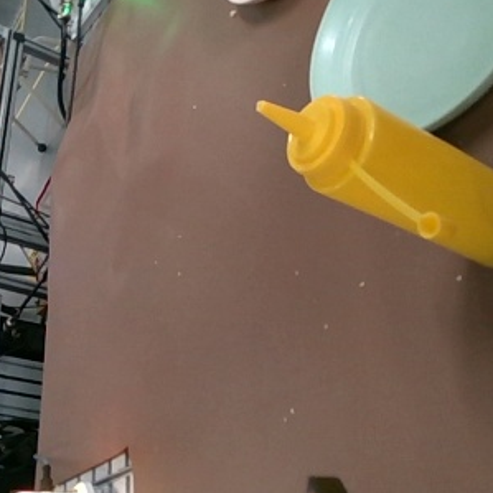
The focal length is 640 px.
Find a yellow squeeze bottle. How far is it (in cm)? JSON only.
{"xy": [355, 152], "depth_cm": 28.2}
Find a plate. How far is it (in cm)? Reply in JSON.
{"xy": [436, 7], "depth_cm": 44.9}
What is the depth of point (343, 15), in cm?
51.8
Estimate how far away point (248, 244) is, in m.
0.582
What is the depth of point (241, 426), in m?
0.520
